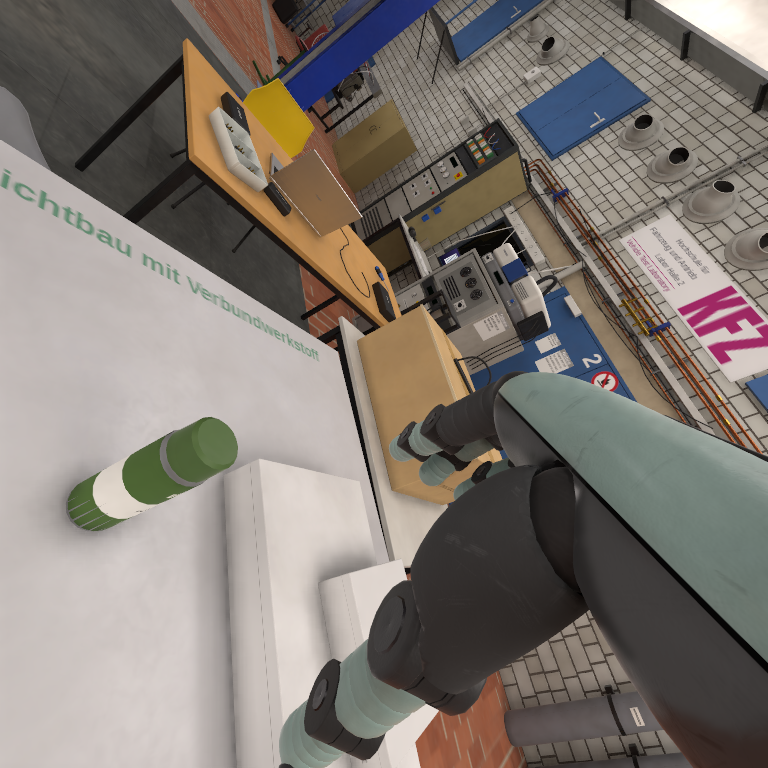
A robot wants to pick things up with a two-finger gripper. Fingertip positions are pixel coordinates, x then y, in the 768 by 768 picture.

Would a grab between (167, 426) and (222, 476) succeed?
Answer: Yes

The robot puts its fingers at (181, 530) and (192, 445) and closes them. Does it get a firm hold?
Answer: No

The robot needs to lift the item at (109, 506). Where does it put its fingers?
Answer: [[176, 420], [213, 486]]

